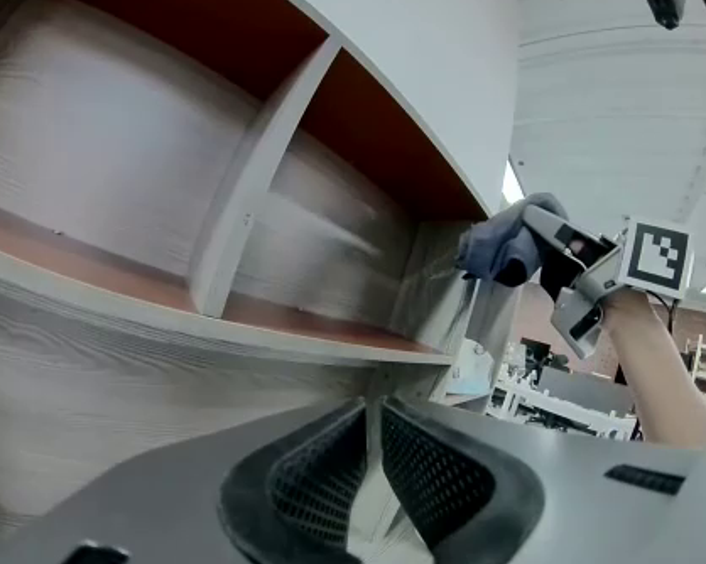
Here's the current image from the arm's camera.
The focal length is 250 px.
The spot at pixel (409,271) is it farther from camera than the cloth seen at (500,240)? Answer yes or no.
yes
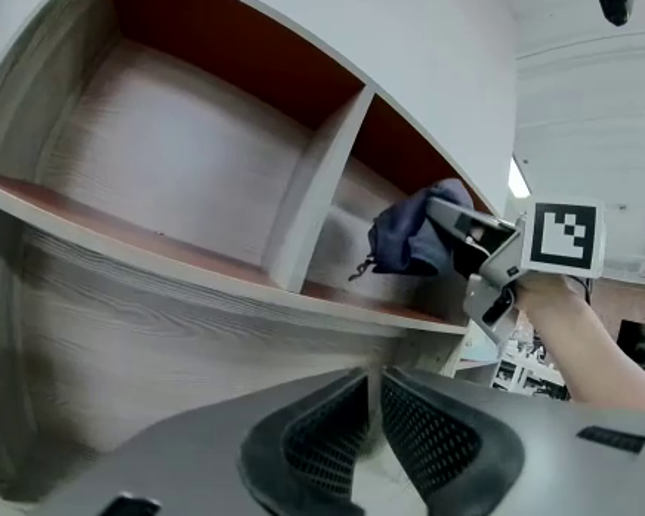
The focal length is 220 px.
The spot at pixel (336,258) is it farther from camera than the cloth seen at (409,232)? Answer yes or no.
yes
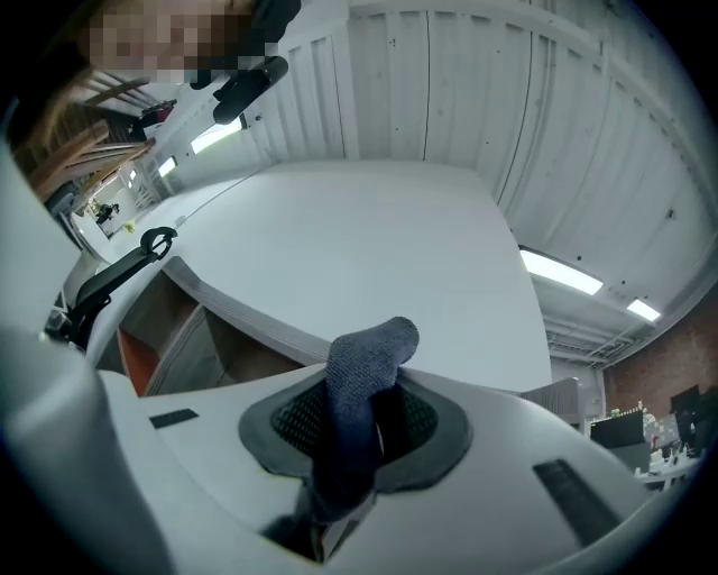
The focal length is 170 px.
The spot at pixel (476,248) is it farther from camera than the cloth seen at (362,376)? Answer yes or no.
yes
